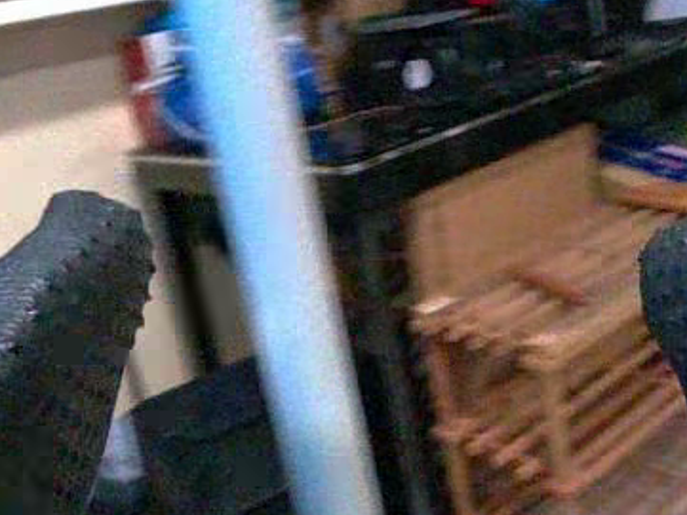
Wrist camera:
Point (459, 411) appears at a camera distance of 1.182 m.
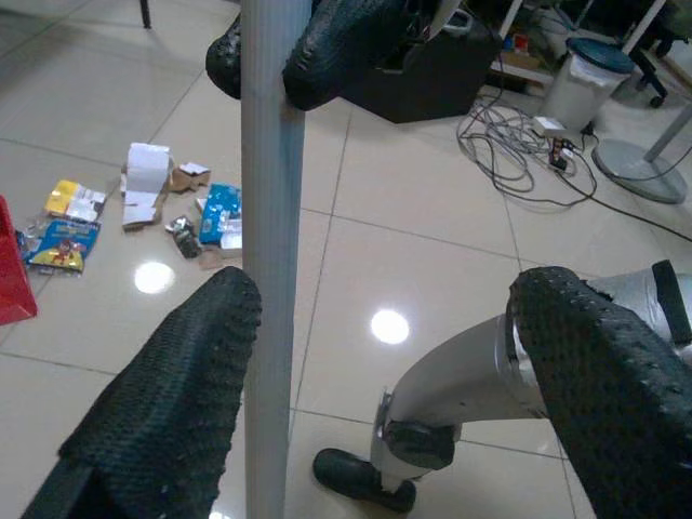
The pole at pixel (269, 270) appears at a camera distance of 0.170 m.
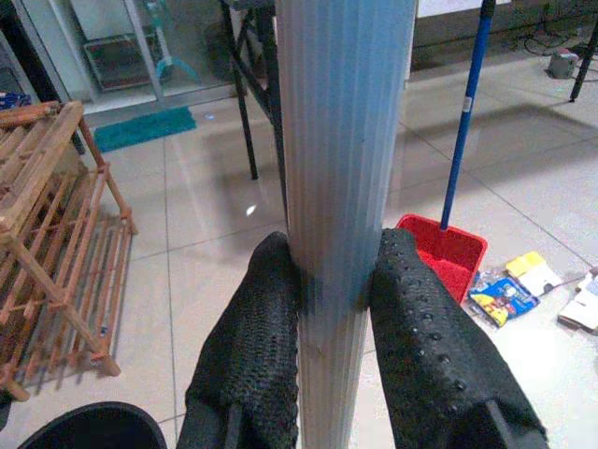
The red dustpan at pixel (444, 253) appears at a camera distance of 1.074 m.
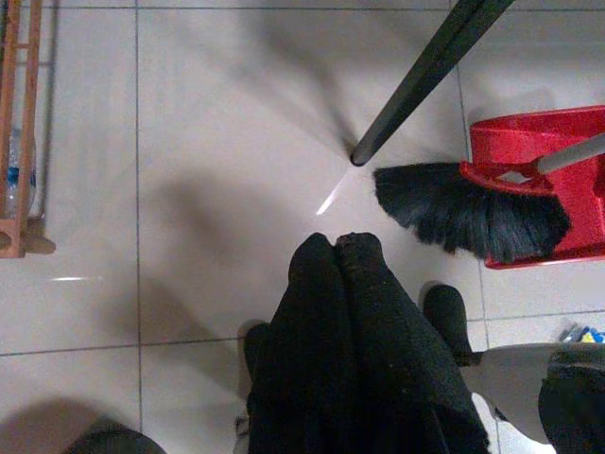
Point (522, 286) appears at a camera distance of 0.640 m.
